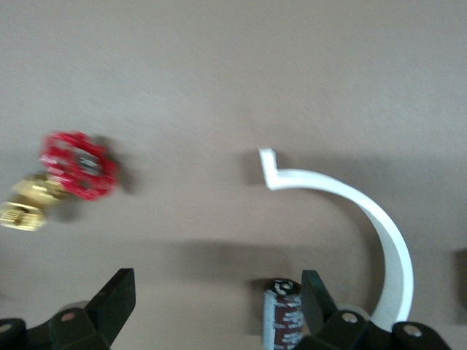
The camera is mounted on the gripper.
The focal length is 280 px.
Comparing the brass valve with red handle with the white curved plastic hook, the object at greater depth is the white curved plastic hook.
